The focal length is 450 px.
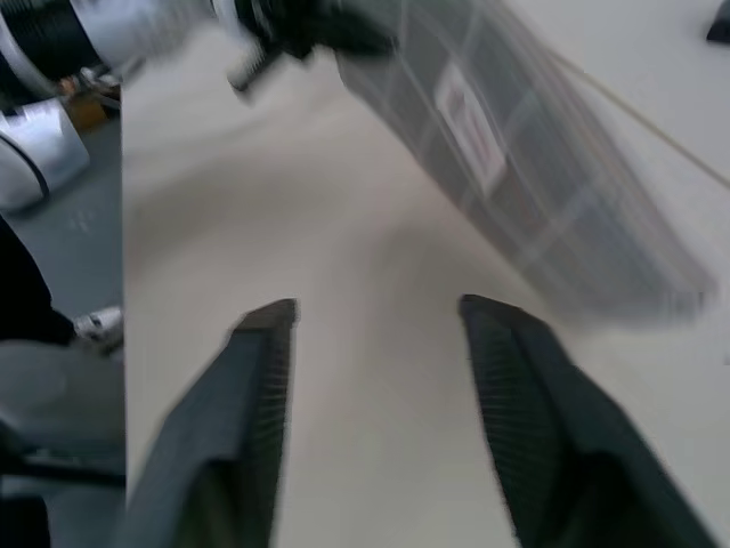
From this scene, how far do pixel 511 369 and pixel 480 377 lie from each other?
0.016 m

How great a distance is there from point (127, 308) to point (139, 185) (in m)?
0.127

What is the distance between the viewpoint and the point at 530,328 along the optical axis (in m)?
0.077

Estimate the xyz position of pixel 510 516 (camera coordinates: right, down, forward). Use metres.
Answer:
(0.025, 0.040, 0.073)

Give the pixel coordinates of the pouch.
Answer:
(513, 171)

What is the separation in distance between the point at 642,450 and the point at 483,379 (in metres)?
0.029

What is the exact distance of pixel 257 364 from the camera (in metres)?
0.068

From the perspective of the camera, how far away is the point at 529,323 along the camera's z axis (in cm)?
7.8

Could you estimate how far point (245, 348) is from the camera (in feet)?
0.232

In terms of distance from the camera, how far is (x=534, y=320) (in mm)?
83

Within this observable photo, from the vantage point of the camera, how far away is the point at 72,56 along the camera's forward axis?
0.889 ft

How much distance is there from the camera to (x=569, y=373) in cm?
6.7

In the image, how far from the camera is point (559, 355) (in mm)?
71

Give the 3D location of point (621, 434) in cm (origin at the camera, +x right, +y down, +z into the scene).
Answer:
(3.6, 2.2, 6.1)
